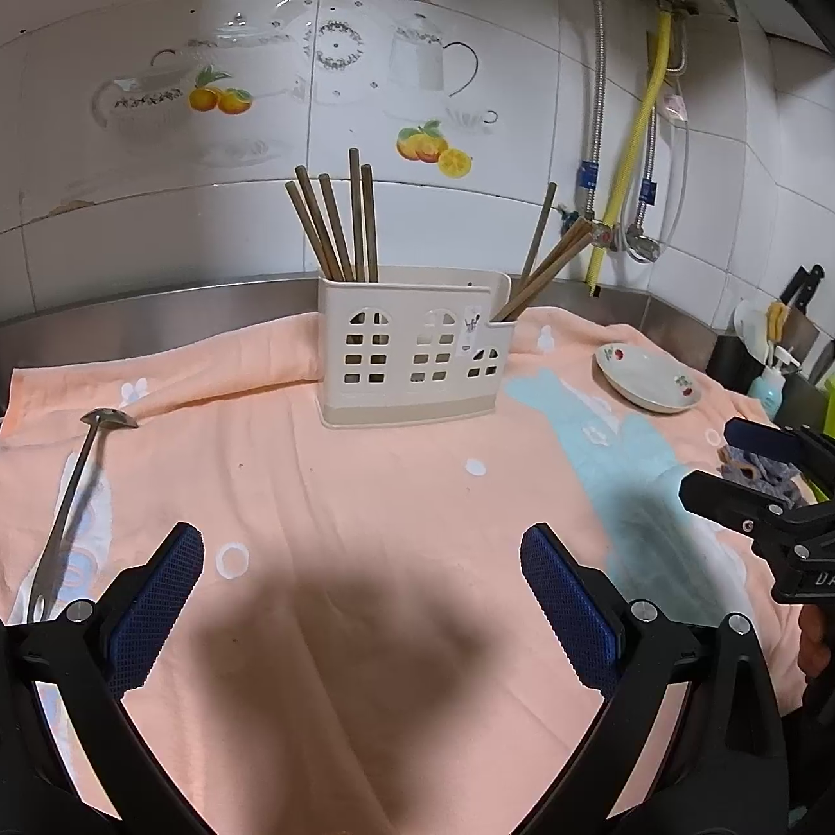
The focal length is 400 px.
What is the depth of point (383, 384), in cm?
36.1
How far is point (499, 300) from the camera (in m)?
0.388
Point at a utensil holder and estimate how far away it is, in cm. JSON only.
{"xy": [409, 349], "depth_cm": 34.4}
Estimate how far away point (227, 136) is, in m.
0.310
